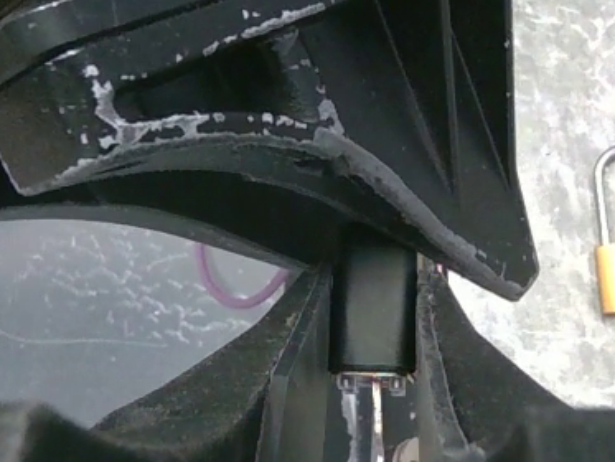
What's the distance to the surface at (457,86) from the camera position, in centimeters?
roughly 14.5 centimetres
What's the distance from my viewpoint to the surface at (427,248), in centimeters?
roughly 13.9 centimetres
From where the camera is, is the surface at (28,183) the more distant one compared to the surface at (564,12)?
nope
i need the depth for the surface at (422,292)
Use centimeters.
roughly 12.4 centimetres
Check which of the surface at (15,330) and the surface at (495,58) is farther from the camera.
the surface at (15,330)
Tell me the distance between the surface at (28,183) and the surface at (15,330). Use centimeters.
roughly 62.3 centimetres
